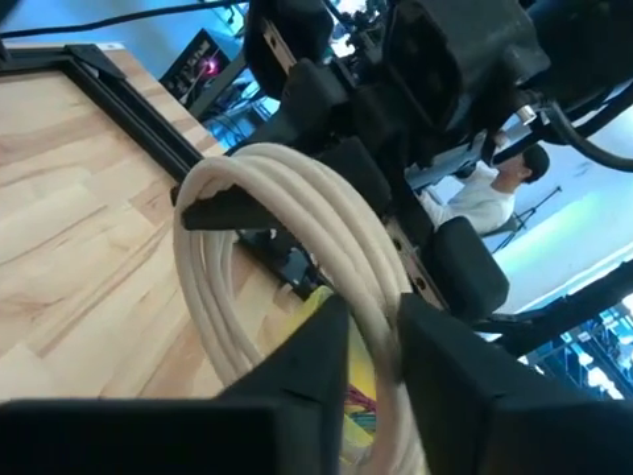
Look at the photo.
### Which lies at a shorter distance from the camera: the surface at <513, 19> or the surface at <536, 285>?
surface at <513, 19>

### please estimate depth for the surface at <375, 283>
(in inches) Leave out the unit.
4.1

### depth of the surface at <558, 118>
(in inches) Leave out the unit.
7.0

